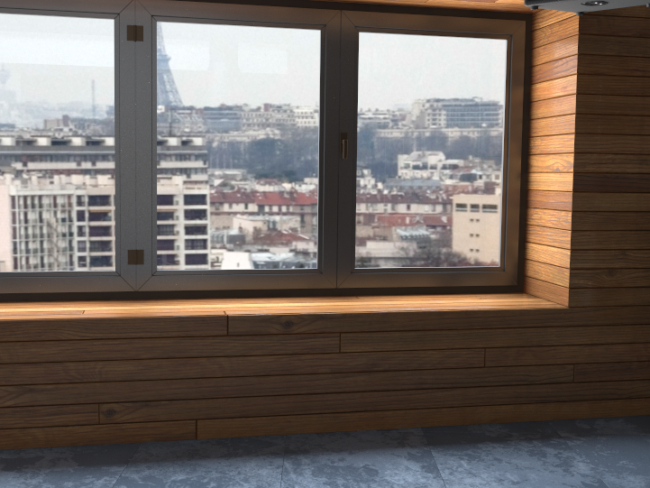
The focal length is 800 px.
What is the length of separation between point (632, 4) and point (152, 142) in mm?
2162

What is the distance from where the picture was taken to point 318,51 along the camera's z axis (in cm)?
384

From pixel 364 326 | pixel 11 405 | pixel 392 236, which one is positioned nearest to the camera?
pixel 11 405

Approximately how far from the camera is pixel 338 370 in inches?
138

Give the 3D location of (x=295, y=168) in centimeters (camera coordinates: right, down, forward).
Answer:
(-14, -37, 386)

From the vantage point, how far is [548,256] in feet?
12.7

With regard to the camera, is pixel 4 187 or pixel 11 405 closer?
pixel 11 405

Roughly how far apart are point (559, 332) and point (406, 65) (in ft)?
4.84

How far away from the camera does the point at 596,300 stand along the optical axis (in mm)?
3734

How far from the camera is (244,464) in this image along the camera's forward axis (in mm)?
3111

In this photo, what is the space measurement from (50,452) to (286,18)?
2.18 metres

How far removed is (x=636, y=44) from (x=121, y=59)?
2.36 meters

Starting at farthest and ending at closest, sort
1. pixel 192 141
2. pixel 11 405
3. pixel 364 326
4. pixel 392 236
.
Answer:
pixel 392 236 → pixel 192 141 → pixel 364 326 → pixel 11 405

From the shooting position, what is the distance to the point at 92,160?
144 inches

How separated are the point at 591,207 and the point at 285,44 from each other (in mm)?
1623

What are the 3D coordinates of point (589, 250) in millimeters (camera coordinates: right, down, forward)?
(1224, 29, 3709)

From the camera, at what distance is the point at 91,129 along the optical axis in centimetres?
365

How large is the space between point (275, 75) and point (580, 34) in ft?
4.62

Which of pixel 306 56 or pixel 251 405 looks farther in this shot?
pixel 306 56

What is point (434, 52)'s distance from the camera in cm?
395

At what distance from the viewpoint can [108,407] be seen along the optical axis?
10.9 feet

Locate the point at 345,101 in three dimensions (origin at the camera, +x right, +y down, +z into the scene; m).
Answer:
(0.10, -0.69, 3.86)
